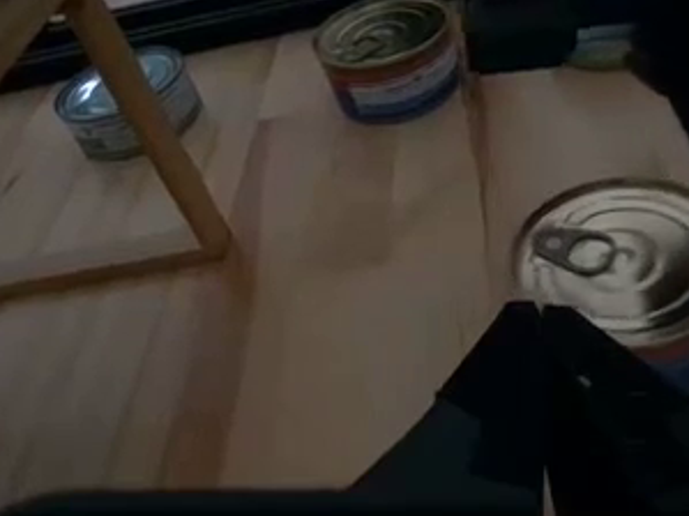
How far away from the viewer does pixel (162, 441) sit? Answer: 32.8cm.
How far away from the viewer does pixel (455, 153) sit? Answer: 40.8cm.
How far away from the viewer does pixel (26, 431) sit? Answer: 35.8cm.
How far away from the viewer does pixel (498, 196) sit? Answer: 37.1cm.
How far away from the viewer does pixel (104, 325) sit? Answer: 39.4cm.
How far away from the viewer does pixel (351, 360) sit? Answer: 32.6cm.
